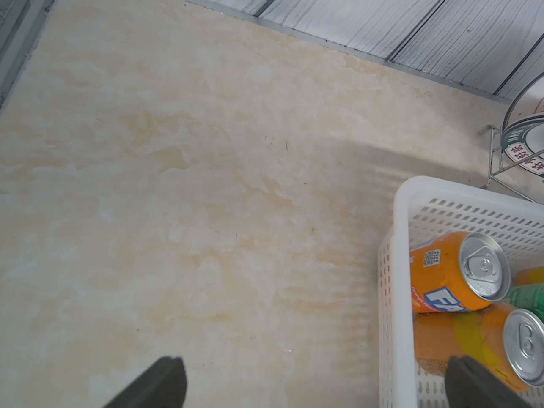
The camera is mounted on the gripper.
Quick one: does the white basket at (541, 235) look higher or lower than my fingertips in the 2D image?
higher
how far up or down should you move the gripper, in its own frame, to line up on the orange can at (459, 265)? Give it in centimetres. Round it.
down: 6 centimetres
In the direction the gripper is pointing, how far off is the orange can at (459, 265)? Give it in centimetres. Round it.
around 12 centimetres
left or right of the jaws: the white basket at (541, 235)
right
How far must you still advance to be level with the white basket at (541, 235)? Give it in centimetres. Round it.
around 21 centimetres
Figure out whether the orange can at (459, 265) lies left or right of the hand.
right
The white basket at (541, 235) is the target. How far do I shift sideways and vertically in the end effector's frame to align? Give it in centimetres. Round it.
right: 28 centimetres, down: 10 centimetres
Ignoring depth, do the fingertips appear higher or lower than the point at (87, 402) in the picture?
higher
